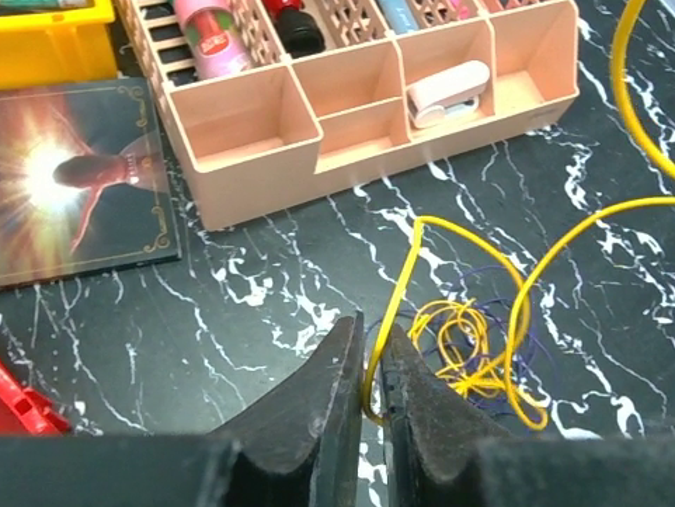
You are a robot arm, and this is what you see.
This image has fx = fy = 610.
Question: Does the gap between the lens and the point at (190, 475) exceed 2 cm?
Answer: Yes.

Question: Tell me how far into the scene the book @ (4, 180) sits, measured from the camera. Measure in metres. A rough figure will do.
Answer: Around 0.44 m.

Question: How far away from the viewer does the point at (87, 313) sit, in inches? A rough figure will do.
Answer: Around 17 in.

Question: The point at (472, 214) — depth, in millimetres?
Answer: Around 491 mm.

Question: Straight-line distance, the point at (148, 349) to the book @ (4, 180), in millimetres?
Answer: Around 157 mm.

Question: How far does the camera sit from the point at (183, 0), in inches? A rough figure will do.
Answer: Around 19 in.

